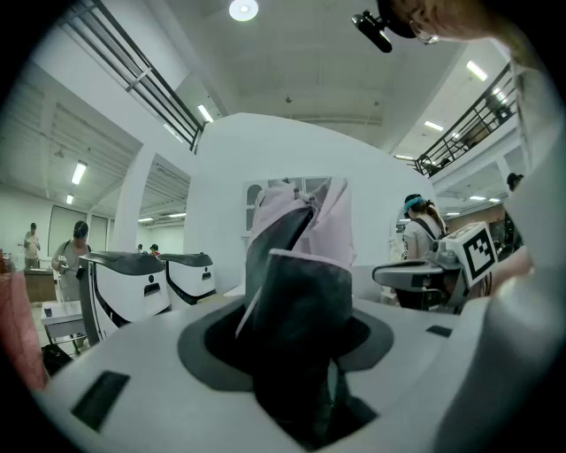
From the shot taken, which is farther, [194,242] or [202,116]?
[202,116]

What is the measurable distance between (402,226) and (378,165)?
89.2 centimetres

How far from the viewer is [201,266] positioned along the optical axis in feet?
3.940

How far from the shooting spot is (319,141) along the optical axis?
1.722 m

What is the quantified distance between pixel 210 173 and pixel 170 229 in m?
3.769

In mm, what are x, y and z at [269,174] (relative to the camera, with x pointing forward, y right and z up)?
(1722, -196, 706)

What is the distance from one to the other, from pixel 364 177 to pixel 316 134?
957mm

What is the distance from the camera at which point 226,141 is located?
194.6 cm

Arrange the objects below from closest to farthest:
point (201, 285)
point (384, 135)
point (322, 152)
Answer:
point (201, 285) → point (322, 152) → point (384, 135)

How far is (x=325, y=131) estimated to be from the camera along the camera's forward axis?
175.1 cm

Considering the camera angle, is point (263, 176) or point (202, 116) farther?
point (202, 116)

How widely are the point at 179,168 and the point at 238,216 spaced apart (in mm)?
1252

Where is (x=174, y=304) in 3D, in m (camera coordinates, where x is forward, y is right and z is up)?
(0.928, -1.012, -0.722)

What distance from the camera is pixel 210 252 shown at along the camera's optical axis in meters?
1.681

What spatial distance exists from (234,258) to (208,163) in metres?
1.620

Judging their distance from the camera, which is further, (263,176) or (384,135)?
(384,135)

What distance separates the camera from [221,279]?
63.17 inches

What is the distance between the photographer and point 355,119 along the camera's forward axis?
3728 millimetres

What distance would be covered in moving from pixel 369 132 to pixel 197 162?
5672 millimetres

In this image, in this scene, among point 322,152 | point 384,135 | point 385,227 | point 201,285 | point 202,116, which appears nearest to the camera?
point 201,285

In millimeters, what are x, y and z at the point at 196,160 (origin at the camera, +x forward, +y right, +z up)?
(1976, -1540, 1179)

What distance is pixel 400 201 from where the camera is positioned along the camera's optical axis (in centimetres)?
145.6

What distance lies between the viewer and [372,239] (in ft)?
4.712
